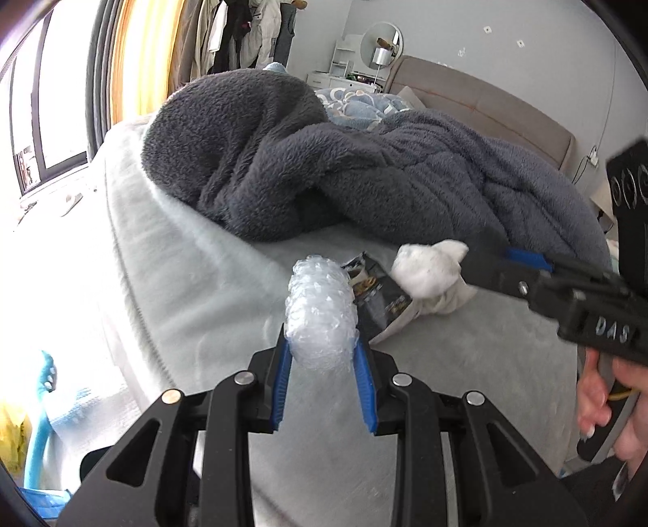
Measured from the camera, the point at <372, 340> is seventeen centimetres away.
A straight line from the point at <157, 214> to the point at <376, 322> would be twenty-seven centimetres long.
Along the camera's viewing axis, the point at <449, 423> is six centimetres out.
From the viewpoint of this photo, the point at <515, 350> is twenty centimetres away.
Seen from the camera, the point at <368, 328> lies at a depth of eighteen centimetres.
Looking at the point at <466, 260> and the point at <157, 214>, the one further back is the point at <157, 214>.
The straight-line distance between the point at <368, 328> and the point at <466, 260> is nine centimetres.
